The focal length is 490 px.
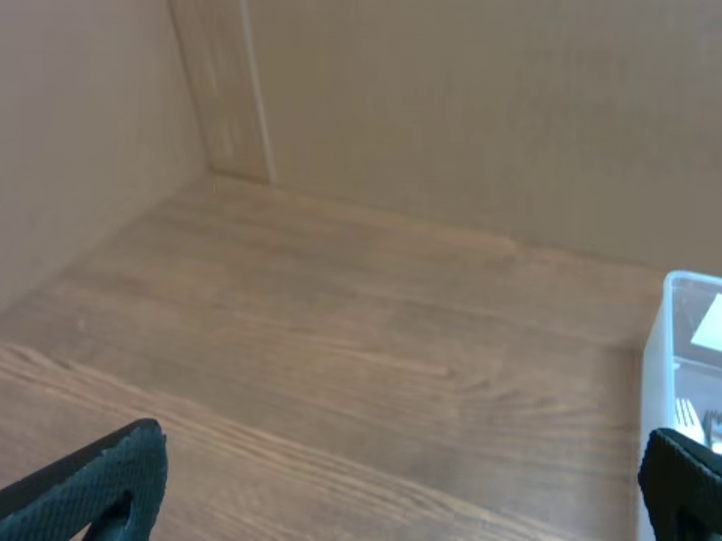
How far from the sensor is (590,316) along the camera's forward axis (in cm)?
52.5

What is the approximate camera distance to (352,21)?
557mm

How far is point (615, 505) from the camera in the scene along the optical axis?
362mm

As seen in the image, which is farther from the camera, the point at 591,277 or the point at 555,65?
the point at 591,277

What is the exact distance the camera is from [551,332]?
509 mm

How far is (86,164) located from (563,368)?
58.5 cm

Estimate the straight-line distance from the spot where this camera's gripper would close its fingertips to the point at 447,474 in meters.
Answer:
0.331

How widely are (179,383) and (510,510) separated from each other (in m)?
0.315

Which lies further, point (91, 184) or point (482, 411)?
point (91, 184)

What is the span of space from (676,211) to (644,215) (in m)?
0.034

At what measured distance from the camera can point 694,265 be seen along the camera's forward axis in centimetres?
56.7

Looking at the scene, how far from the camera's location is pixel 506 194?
0.613 m

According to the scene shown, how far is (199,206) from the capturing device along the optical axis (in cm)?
72.2

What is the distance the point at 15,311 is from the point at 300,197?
36.6 cm

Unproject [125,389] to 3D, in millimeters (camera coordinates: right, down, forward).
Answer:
(-216, 111, 472)

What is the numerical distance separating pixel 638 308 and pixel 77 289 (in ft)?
2.116

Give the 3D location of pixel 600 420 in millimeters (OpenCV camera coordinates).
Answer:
(218, 136, 422)

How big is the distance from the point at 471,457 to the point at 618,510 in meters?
0.120

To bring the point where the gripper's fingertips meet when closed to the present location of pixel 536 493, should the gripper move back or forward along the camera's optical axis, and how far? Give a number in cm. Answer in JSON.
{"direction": "forward", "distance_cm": 28.0}

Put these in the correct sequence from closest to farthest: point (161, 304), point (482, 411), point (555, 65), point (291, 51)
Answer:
point (482, 411), point (555, 65), point (161, 304), point (291, 51)

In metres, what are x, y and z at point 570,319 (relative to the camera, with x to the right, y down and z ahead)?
(0.234, 0.054, 0.524)

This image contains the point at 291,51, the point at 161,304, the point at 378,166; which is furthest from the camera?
the point at 378,166

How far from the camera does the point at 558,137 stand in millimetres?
540

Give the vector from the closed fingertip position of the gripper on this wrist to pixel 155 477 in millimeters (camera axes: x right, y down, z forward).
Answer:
(-47, 5, 1)

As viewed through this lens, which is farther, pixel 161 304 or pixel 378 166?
pixel 378 166

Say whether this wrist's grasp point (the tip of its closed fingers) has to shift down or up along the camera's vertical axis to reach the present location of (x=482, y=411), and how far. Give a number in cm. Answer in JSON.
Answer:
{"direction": "down", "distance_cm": 9.4}

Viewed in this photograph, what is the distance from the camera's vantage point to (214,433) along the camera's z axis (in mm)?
433
